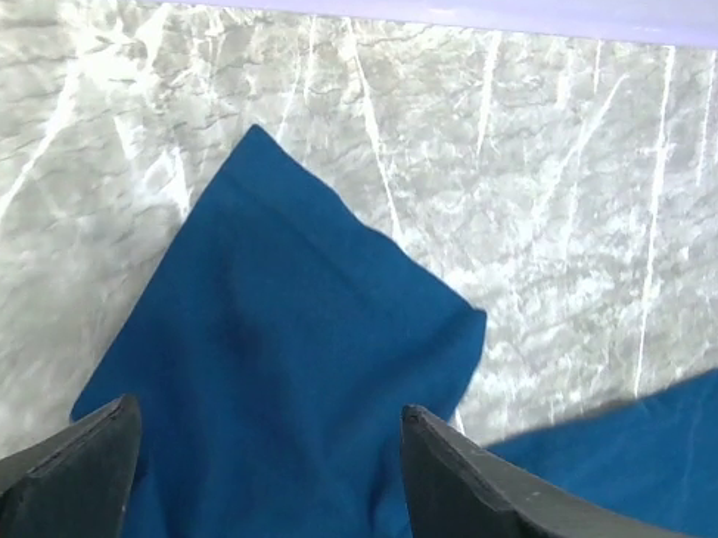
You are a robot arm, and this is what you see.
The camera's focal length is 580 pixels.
Input: how much further does the gripper need to advance to be level with the cloth at (674, 460)
(in cm) Format: JSON
Output: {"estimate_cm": 9.9}
Input: The gripper tips — how far from the fabric at (274, 347) in cm? Format: JSON
Output: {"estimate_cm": 10.5}
Input: Which side would I find the cloth at (674, 460) on relative to my fingers, left or right? Format: JSON
Output: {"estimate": "right"}
